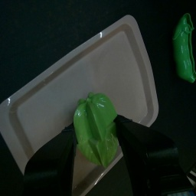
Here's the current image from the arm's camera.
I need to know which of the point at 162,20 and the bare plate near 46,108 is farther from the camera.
the point at 162,20
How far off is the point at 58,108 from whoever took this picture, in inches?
6.4 in
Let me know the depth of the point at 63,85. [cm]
16.2 cm
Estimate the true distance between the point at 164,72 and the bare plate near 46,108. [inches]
8.3 in
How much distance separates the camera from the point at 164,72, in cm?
22.4 cm
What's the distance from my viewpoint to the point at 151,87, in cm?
21.1 cm
